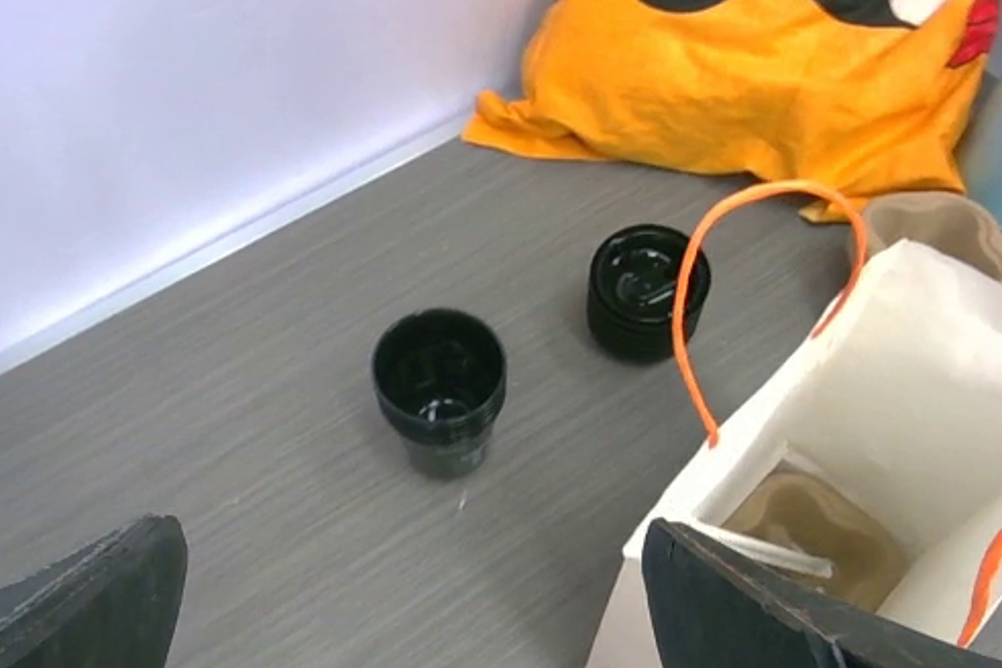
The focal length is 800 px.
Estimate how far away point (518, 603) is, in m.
0.574
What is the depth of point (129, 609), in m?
0.121
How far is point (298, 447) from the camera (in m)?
0.645
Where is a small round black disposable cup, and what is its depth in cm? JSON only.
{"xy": [438, 361], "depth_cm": 57.9}
